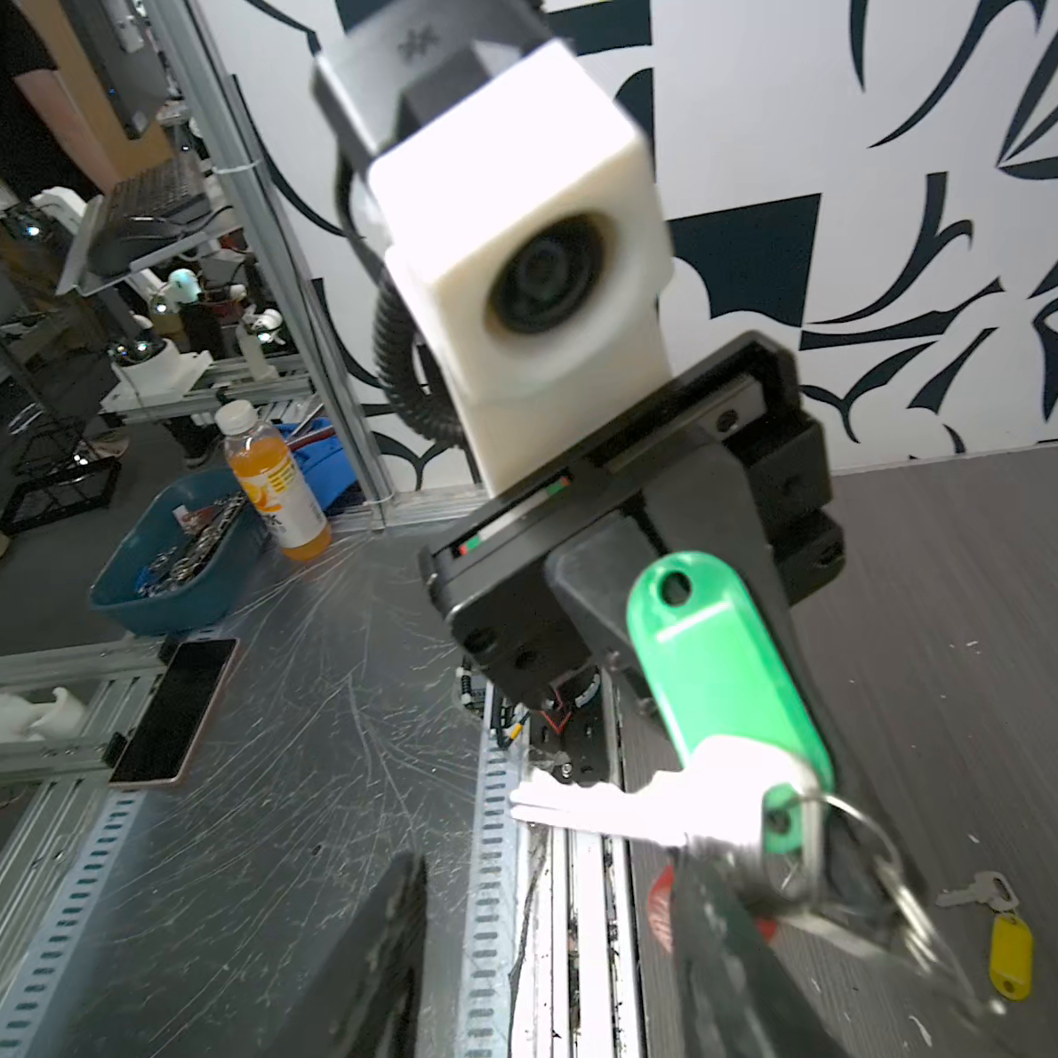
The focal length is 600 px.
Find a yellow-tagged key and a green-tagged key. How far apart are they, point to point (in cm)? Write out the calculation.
Yellow-tagged key: pixel (1009, 946), depth ~ 39.9 cm
Green-tagged key: pixel (689, 587), depth ~ 10.7 cm
Difference in the image plane ~ 37.6 cm
Depth difference = 39.9 - 10.7 = 29.2 cm
Distance = sqrt(difference in the image plane**2 + depth difference**2) = sqrt(37.6**2 + 29.2**2) = 47.6 cm
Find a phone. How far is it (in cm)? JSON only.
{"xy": [161, 746], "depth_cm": 60.2}
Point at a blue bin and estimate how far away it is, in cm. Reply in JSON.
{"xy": [185, 609], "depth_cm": 68.0}
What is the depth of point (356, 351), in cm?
69.9
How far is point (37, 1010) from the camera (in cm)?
46.4
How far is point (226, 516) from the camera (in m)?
0.76
